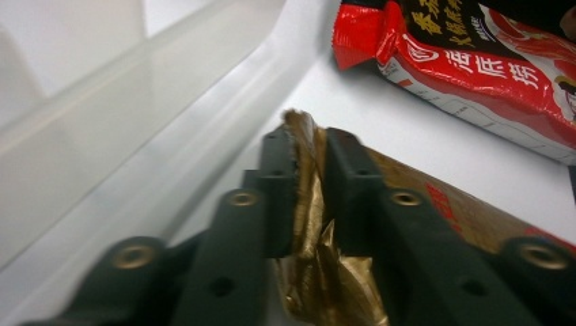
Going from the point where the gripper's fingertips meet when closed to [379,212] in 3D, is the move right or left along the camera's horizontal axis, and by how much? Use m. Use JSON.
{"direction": "right", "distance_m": 0.018}

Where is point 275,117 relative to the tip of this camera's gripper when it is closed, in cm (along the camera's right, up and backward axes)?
(-1.1, 1.8, -4.1)

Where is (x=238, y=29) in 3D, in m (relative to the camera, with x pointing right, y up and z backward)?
(-0.020, 0.055, -0.120)

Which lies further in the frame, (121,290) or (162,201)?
(162,201)

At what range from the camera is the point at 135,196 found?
106 millimetres

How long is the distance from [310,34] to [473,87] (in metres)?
0.105

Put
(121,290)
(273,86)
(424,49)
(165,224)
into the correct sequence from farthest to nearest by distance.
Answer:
1. (424,49)
2. (273,86)
3. (165,224)
4. (121,290)

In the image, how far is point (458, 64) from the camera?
177 millimetres

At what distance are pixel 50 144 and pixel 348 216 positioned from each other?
0.233 feet

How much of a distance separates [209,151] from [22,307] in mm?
75

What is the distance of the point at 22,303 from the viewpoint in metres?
0.081

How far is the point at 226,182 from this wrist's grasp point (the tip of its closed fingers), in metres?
0.035

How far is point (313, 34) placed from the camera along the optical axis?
198 mm

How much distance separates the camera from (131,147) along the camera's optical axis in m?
0.104

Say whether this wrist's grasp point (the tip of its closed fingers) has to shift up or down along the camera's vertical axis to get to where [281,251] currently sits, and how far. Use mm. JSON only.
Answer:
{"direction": "down", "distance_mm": 28}

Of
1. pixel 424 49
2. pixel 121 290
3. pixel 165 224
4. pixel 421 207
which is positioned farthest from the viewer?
pixel 424 49

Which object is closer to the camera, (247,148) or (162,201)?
(162,201)

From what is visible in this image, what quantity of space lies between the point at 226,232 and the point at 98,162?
5.4 cm

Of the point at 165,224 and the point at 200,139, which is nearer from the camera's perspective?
the point at 165,224

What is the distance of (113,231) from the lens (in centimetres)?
9.7

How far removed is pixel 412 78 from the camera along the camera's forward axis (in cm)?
17.3

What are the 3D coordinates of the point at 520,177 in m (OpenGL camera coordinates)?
(0.154, -0.009, -0.193)

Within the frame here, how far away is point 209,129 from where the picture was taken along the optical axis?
0.131 metres

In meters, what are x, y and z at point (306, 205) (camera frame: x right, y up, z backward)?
(0.006, -0.013, -0.090)

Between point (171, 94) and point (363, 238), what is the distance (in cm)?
8.1

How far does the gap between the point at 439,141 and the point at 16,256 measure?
0.667 feet

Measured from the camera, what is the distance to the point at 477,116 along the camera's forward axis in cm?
18.8
